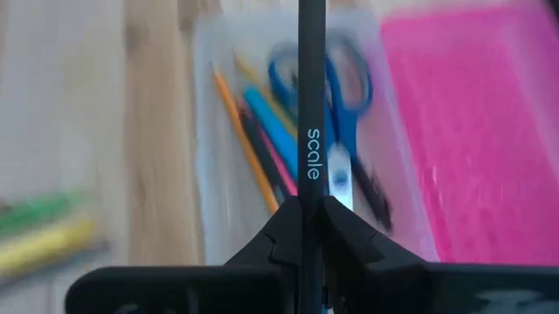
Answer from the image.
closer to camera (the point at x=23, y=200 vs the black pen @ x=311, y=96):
black pen @ x=311, y=96
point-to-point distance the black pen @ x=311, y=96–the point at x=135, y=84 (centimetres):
17
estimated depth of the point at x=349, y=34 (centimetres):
22
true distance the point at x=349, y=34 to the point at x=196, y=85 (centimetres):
13
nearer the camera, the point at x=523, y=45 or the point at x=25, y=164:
point at x=25, y=164
